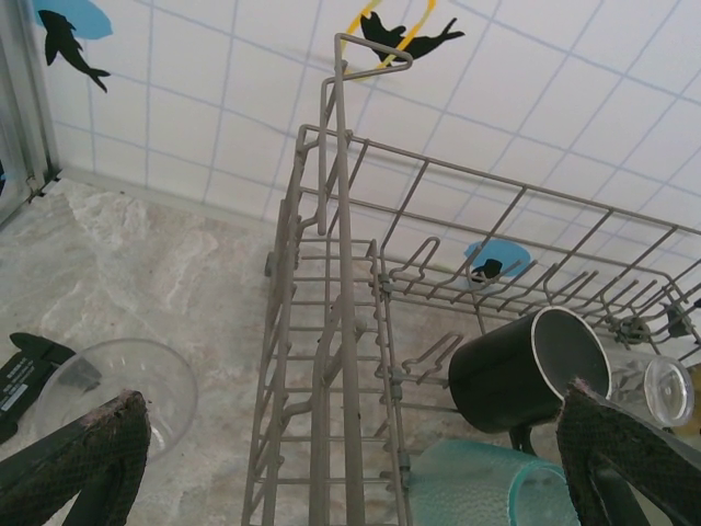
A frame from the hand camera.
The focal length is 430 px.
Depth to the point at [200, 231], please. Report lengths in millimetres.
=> ~478 millimeters
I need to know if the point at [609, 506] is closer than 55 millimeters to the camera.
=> No
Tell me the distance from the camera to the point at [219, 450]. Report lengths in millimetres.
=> ~328 millimeters
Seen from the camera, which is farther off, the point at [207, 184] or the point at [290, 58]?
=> The point at [207, 184]
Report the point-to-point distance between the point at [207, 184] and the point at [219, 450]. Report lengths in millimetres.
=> ~312 millimeters
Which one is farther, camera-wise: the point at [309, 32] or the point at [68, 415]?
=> The point at [309, 32]
